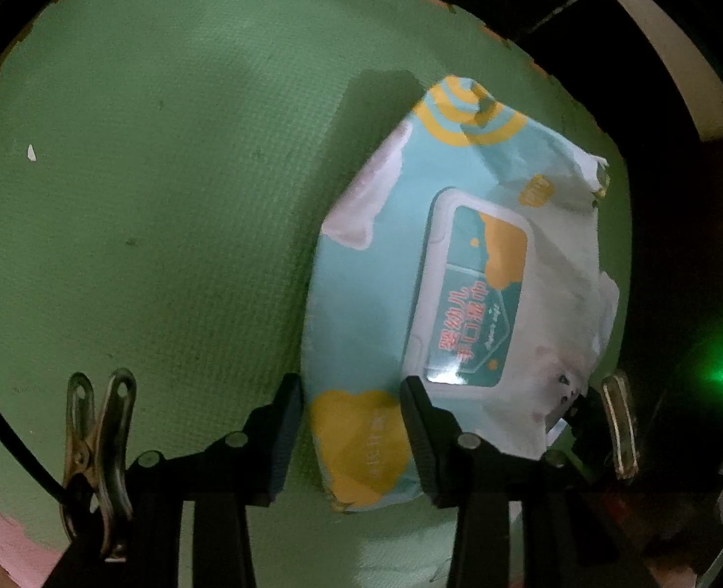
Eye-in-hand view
* **farthest of the surface at (249,401) and the surface at (546,309):** The surface at (546,309)
* **the surface at (314,523) camera depth:** 12.6 centimeters
* **camera range to the surface at (243,59):** 11.2 centimeters
* **real distance the surface at (484,386) to the surface at (314,523):** 11.7 centimeters
* **the surface at (491,164) distance to camera:** 12.4 centimeters
